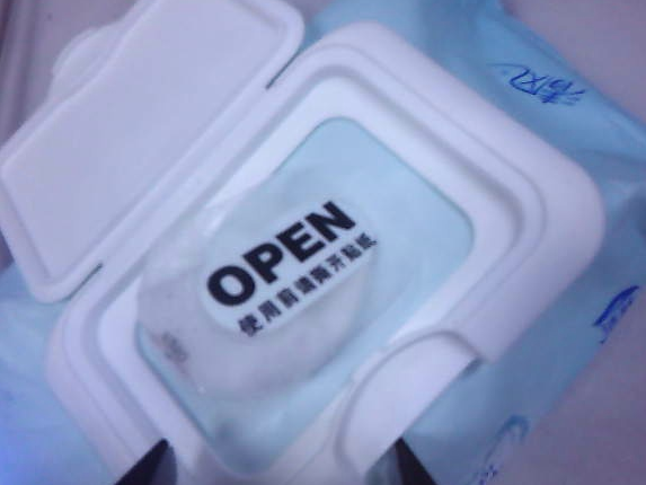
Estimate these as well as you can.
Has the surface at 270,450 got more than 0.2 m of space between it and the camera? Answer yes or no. no
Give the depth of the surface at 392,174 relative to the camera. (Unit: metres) 0.128 m
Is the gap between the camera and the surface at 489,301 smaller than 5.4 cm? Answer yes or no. no
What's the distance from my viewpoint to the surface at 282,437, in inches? 4.6 in
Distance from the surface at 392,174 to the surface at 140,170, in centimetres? 6.9 cm
